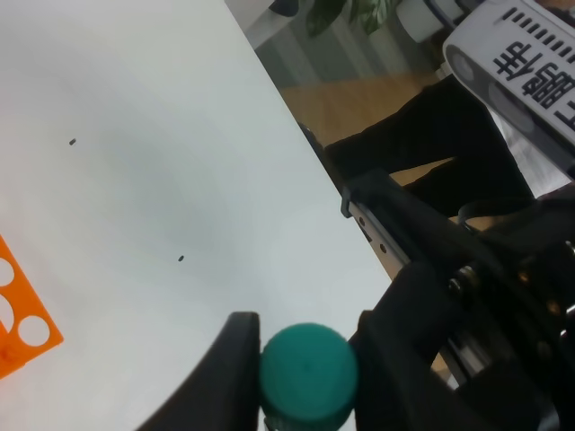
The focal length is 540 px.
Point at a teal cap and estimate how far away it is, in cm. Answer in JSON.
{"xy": [308, 364], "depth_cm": 10.7}
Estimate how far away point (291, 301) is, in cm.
63.5
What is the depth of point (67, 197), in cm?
47.9
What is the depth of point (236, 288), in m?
0.58
